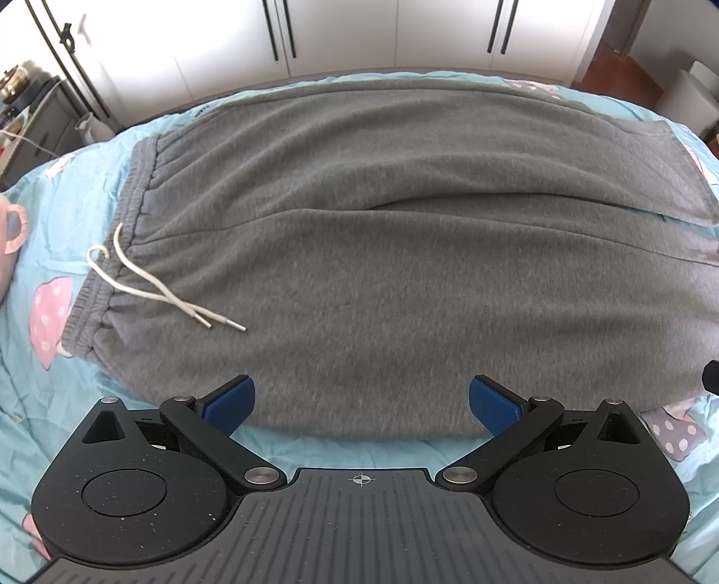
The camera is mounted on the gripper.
(1) is the white drawstring seen at (x=166, y=293) nearer to camera compared to pixel (x=544, y=73)
True or false?
Solution: true
(2) What's the as-the-crow-flies distance from the white drawstring seen at (x=166, y=293) to pixel (x=184, y=382) (centimetres)? Reply in plain English.
Solution: 8.6 centimeters or so.
(3) Depth estimate for pixel (x=184, y=382), please. Answer in centimetres. Reply in plain English.
Solution: 26.4 centimeters, roughly.
